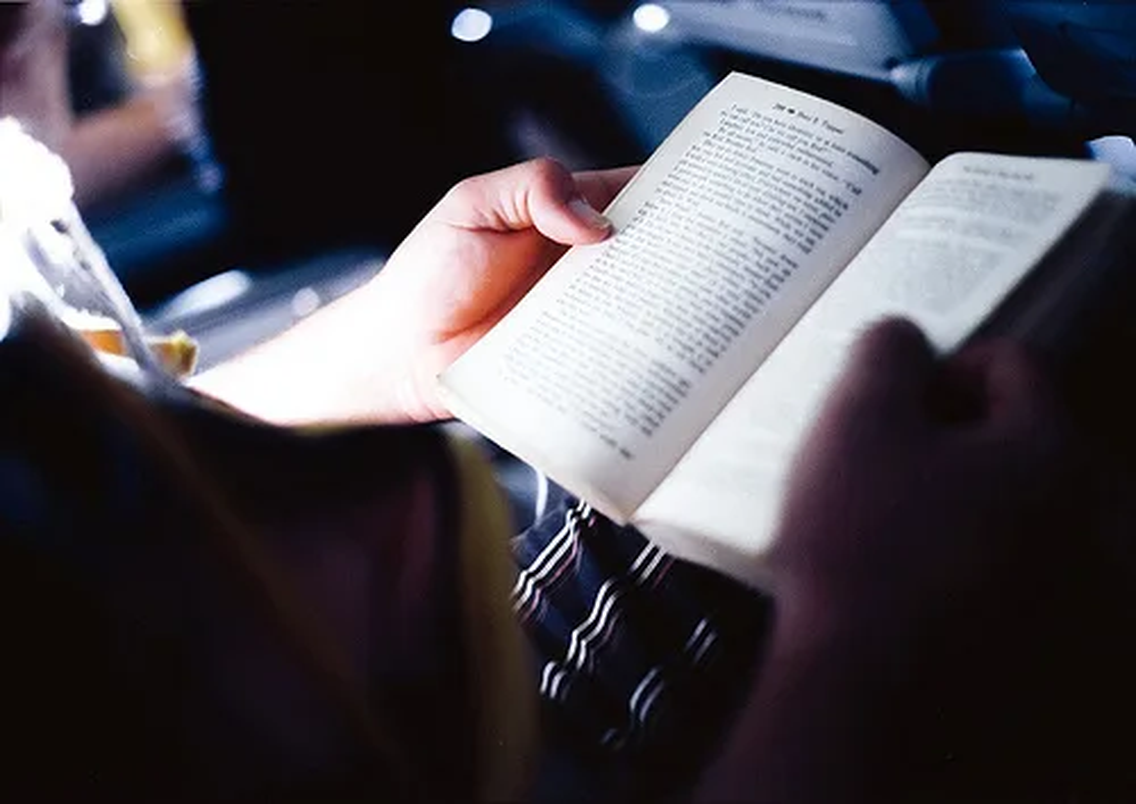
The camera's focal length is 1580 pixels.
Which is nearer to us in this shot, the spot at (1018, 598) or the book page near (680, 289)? spot at (1018, 598)
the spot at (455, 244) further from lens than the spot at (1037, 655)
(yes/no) yes
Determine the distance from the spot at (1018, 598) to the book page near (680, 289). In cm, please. 15.9
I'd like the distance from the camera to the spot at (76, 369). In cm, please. 48.4
